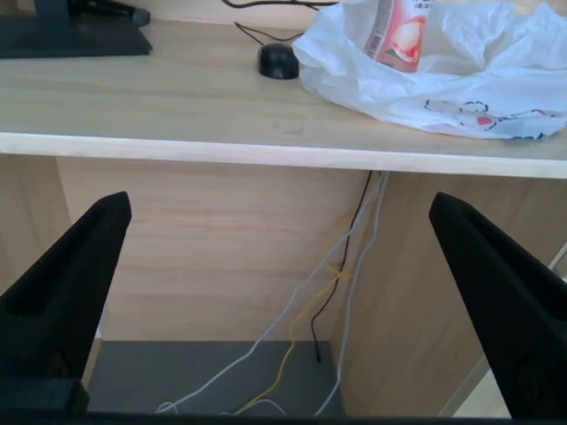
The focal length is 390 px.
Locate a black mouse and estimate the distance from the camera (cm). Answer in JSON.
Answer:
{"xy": [279, 65], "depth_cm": 48.4}

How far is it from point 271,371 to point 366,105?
98.7 cm

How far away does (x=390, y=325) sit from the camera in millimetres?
859

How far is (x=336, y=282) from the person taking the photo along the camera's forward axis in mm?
1097

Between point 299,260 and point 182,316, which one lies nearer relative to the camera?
point 299,260

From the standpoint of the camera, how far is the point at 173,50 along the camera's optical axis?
539 mm

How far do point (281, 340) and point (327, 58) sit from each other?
1.047m

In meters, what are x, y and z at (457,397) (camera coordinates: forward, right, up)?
(0.640, 0.283, -0.302)

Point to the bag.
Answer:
(468, 65)

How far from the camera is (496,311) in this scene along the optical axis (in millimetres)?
99

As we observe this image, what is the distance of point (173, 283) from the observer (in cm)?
107.1

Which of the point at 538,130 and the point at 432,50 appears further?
the point at 432,50

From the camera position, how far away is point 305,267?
3.512 feet

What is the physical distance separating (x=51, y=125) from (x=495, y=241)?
1.077 feet

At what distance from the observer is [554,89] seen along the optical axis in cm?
40.5

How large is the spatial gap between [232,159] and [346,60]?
0.135 m

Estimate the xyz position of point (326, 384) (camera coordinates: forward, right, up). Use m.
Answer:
(1.162, 0.129, -0.521)

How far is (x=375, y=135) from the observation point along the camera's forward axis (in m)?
0.366

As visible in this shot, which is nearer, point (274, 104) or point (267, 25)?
point (274, 104)
